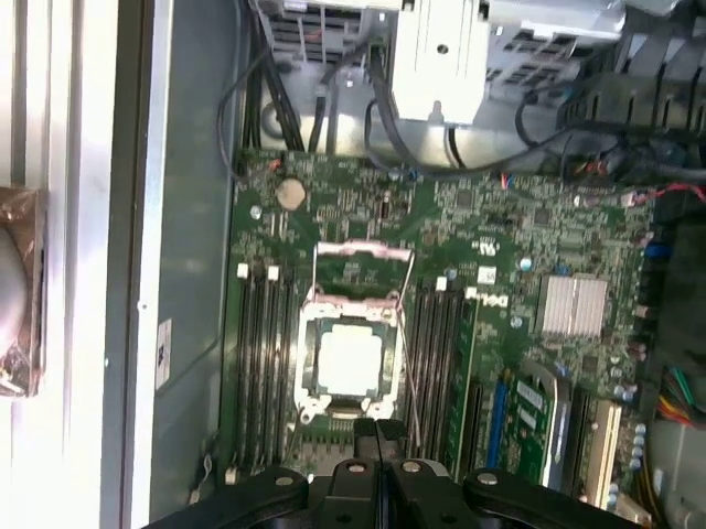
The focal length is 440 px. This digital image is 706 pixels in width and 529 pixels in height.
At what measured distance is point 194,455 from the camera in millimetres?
284

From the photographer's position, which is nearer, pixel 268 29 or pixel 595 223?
pixel 268 29

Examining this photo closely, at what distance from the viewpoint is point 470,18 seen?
0.732ft

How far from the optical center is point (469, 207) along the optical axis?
0.32m

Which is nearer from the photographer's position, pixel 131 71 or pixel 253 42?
pixel 131 71

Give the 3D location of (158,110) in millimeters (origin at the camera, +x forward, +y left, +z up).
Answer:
(156, 69, 58)

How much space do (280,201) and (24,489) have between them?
0.31 m

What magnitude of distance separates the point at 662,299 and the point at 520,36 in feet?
0.69

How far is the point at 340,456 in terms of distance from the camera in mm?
325

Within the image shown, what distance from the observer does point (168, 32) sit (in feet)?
0.50

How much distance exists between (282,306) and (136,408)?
6.11 inches

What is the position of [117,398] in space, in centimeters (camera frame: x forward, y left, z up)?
(16.5, 8.9, -4.9)

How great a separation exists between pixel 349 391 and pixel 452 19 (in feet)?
0.80

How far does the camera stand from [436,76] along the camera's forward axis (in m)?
0.23

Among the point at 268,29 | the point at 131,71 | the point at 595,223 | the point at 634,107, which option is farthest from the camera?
the point at 595,223

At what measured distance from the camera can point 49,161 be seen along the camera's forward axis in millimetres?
325

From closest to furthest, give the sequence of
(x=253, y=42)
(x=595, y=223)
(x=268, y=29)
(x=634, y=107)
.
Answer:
(x=634, y=107) → (x=268, y=29) → (x=253, y=42) → (x=595, y=223)

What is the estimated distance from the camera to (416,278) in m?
0.32

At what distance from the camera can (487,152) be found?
0.33 metres

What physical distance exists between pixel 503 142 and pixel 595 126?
0.08m

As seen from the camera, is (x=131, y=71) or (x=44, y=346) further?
(x=44, y=346)

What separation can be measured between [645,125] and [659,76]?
0.03m

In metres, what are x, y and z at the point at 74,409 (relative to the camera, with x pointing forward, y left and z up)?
(0.345, 0.221, -0.111)
